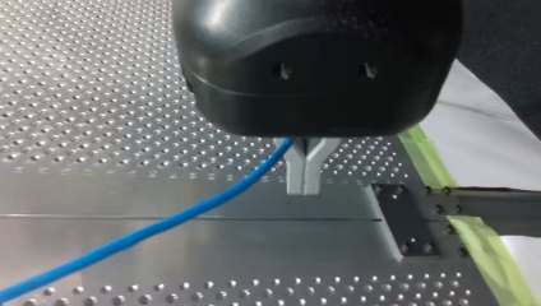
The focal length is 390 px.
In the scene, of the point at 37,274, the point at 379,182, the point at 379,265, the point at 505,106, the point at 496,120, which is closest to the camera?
the point at 37,274

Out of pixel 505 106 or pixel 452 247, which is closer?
pixel 452 247

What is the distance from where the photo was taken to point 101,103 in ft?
1.489

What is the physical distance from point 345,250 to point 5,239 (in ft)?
0.985

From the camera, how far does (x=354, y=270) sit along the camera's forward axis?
0.377 m

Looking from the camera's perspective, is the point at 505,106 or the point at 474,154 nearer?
the point at 474,154

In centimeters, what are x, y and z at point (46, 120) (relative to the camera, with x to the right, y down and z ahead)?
(-24.3, -4.8, 41.4)

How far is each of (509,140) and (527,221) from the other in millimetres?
187

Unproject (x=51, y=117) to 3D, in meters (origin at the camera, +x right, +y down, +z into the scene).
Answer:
(-0.241, -0.051, 0.420)

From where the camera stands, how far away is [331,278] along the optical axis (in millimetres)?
365

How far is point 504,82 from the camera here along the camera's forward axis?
0.776m

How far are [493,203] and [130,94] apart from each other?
1.595 feet

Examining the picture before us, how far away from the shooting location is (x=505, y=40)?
783 millimetres

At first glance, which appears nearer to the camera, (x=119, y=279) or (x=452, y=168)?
(x=119, y=279)

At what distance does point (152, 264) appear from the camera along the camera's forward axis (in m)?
0.330

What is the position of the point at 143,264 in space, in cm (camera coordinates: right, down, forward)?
(-11.1, 8.4, 32.8)

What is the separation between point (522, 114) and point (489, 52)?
165 mm

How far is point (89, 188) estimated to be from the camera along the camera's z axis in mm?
368

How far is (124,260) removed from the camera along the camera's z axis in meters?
0.326

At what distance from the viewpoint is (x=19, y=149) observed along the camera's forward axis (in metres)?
0.379

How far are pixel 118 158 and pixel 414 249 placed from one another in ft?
1.060

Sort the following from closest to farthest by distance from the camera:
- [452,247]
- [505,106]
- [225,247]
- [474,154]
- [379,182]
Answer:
1. [225,247]
2. [452,247]
3. [379,182]
4. [474,154]
5. [505,106]

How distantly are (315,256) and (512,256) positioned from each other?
0.773ft
